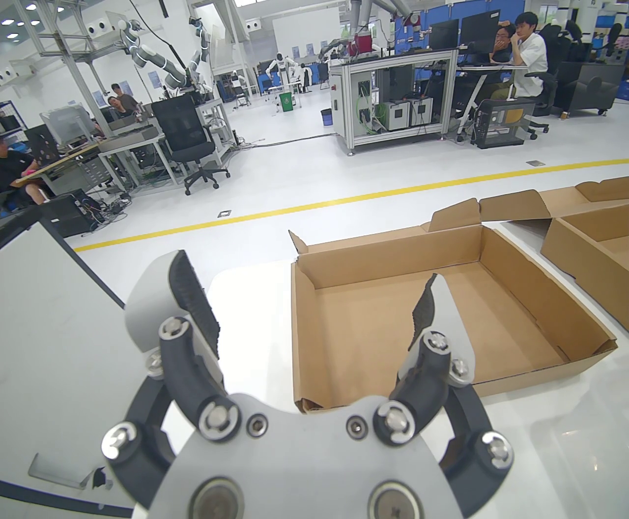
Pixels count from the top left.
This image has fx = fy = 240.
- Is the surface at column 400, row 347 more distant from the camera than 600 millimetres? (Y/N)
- N
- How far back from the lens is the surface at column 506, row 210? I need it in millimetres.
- Roughly 449 millimetres from the viewpoint.
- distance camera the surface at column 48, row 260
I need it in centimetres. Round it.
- 40 centimetres or so.
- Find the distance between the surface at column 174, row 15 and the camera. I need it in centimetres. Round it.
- I'd estimate 322 centimetres.
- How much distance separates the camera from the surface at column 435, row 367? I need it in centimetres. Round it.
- The camera is 7 centimetres from the surface at column 435, row 367.
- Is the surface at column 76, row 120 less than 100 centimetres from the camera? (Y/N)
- N
